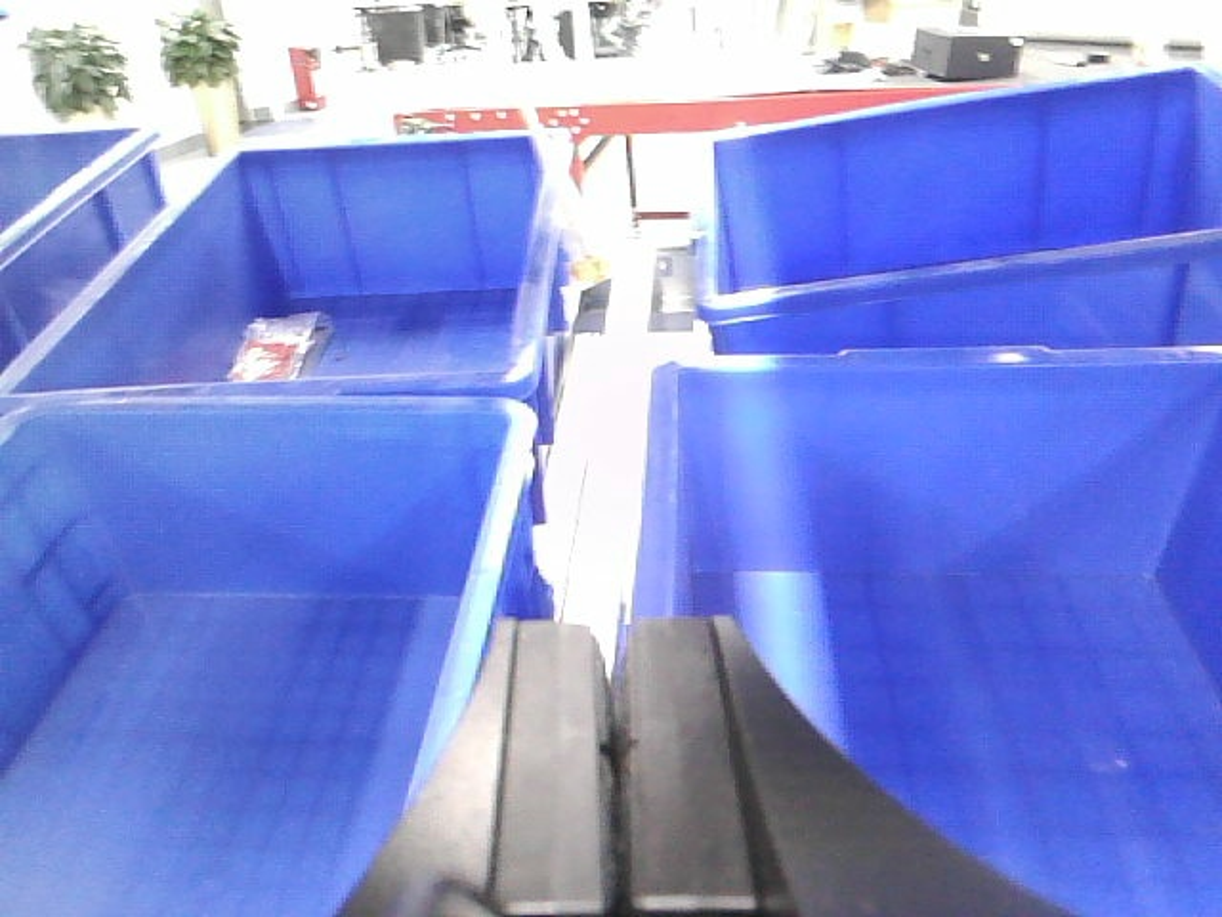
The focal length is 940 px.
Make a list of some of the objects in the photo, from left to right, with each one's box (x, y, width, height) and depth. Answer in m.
- blue plastic bin: [0, 397, 550, 520], 0.630 m
- blue plastic bin: [0, 130, 164, 239], 0.782 m
- blue plastic bin: [0, 134, 558, 307], 0.972 m
- red and white package: [227, 311, 103, 71], 0.886 m
- blue plastic bin: [632, 350, 590, 567], 0.637 m
- blue plastic bin: [699, 69, 523, 284], 0.888 m

